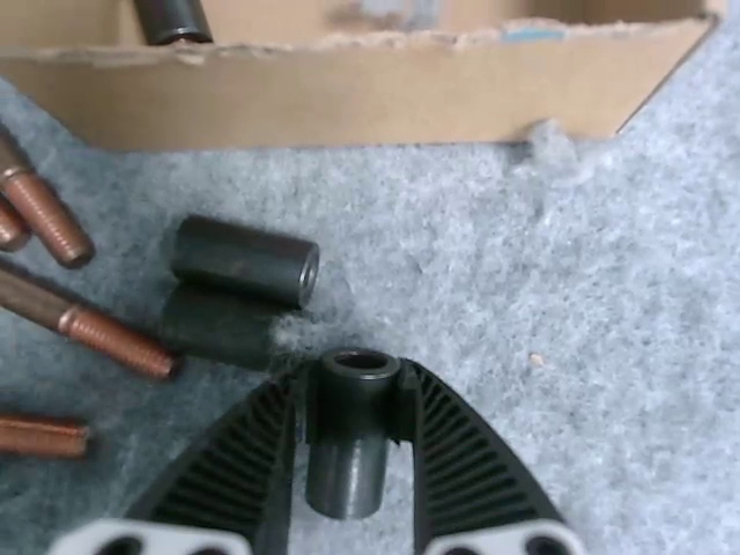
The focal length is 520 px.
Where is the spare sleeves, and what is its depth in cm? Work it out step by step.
Position in the image: (245, 260)
Edges: (175, 243), (315, 278)
Size in pixels = sqrt((315 - 175)^2 + (278 - 243)^2) = 144 px
Physical size: about 3.5 cm
Depth = focal length * physical size / size in pixels = 520 * 3.5 / 144 = 12.6 cm
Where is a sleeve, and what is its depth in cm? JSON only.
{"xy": [350, 444], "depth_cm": 11.1}
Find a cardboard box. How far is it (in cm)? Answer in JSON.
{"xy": [348, 93], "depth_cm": 12.1}
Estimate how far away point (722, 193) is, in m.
0.148
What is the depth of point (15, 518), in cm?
12.7
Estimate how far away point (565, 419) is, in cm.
13.3
